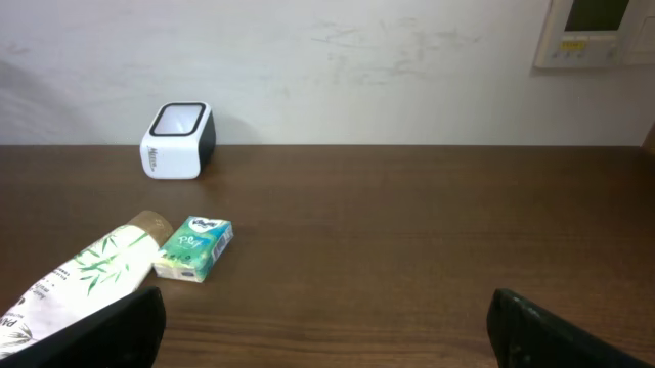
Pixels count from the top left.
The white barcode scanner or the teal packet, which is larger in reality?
The white barcode scanner
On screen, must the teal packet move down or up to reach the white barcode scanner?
Up
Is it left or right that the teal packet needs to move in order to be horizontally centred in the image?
Right
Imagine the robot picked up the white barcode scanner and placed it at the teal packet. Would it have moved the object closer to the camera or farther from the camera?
Closer
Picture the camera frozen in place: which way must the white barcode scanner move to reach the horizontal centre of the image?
Right
